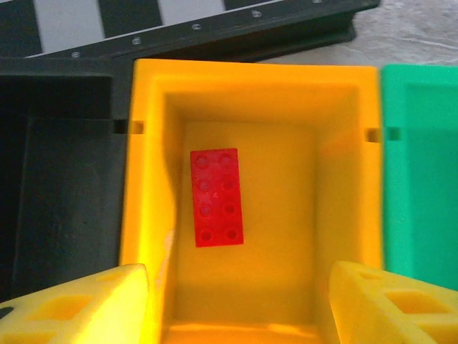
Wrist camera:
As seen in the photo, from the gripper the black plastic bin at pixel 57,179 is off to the left.
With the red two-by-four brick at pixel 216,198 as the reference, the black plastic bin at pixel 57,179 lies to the left in the picture.
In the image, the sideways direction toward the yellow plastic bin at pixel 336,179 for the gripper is right.
